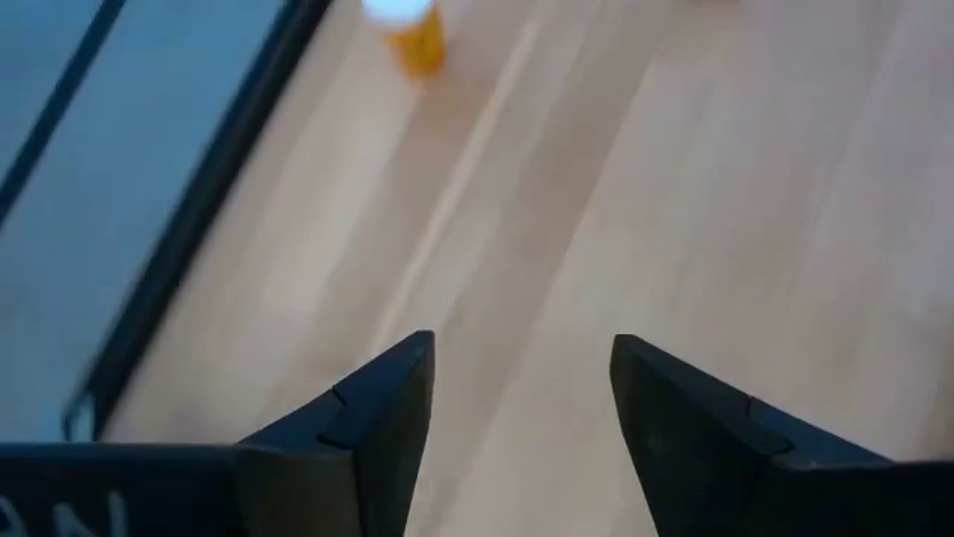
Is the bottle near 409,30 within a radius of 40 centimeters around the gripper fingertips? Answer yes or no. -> Yes.
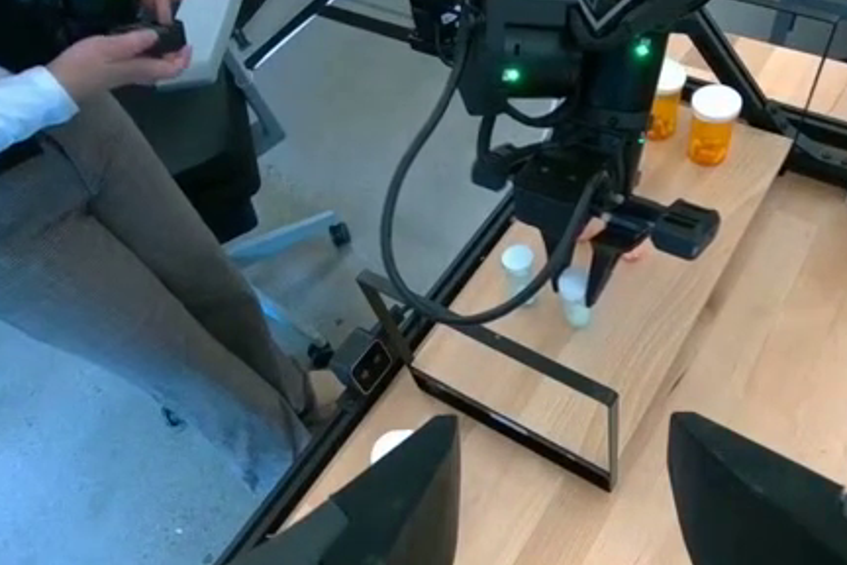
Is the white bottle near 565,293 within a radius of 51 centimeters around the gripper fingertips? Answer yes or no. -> Yes.
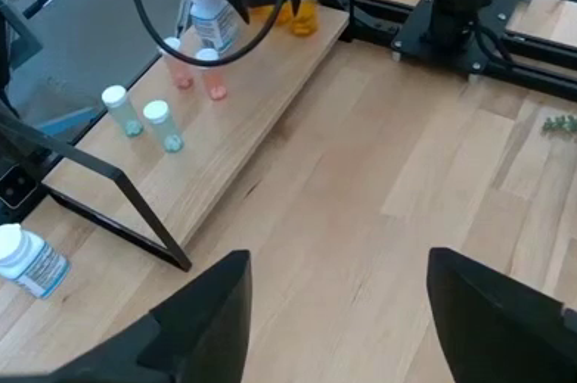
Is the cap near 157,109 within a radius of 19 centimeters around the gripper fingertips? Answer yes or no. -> No.
